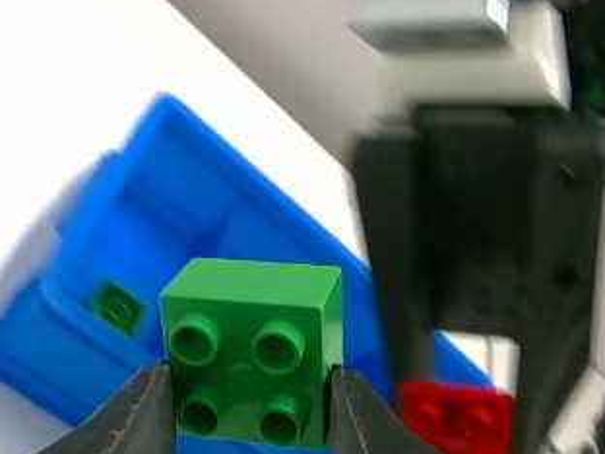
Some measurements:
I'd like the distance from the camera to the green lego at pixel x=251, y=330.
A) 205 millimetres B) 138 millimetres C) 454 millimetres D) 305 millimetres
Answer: B) 138 millimetres
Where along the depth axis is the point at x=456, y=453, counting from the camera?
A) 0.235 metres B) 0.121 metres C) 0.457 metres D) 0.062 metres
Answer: A) 0.235 metres
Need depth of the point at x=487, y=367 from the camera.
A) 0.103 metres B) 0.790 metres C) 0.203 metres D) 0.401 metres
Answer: B) 0.790 metres
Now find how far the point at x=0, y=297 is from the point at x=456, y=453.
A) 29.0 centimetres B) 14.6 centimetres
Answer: A) 29.0 centimetres
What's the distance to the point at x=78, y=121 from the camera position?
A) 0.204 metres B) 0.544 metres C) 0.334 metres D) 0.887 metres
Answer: B) 0.544 metres
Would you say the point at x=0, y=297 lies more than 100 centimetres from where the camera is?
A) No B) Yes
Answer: A) No
